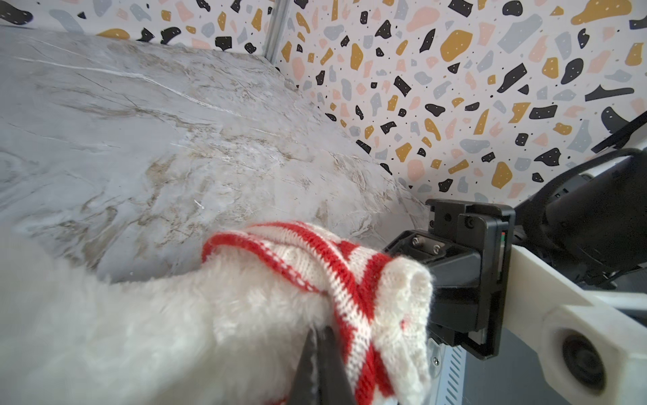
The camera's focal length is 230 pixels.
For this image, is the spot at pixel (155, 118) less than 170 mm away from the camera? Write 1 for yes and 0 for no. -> 0
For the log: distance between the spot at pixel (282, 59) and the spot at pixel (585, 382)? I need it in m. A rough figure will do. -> About 0.91 m
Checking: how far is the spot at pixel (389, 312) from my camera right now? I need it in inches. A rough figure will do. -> About 3 in
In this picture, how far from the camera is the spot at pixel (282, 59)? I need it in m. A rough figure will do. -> About 0.77 m
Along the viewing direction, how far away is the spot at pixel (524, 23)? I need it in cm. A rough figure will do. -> About 49 cm
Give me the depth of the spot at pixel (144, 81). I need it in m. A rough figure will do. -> About 0.41 m
